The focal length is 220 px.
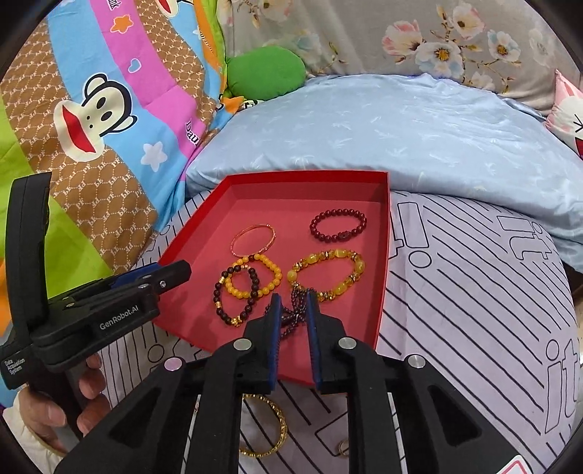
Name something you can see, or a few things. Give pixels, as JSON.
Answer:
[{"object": "gold chain bracelet", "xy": [265, 426]}, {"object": "dark purple beaded strand", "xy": [292, 313]}]

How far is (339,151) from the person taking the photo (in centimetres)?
33.7

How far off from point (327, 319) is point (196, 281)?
21.9 cm

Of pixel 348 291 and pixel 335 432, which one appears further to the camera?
pixel 348 291

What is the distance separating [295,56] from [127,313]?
110.9cm

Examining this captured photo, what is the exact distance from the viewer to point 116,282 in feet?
0.50

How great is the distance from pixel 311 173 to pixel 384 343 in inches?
8.76

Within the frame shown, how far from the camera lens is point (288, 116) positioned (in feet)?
1.71

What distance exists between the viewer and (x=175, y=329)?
225mm

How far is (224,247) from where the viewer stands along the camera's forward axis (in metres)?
0.30

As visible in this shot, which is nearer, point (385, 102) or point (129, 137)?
point (129, 137)

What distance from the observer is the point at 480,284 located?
172mm

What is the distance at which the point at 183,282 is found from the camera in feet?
0.56

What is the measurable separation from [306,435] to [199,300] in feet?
0.61

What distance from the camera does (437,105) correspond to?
1.491 feet

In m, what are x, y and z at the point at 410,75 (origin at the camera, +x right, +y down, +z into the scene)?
(0.517, -0.745, 0.676)

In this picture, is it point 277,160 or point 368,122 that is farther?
point 368,122

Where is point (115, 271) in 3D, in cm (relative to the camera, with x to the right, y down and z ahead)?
(-30.7, 4.6, 30.1)
